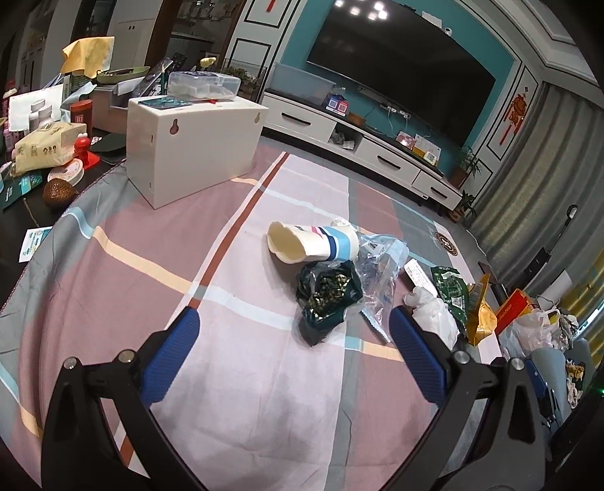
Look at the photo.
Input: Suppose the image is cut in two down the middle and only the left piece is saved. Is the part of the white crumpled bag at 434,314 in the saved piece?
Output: no
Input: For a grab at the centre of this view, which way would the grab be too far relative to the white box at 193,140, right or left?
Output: right
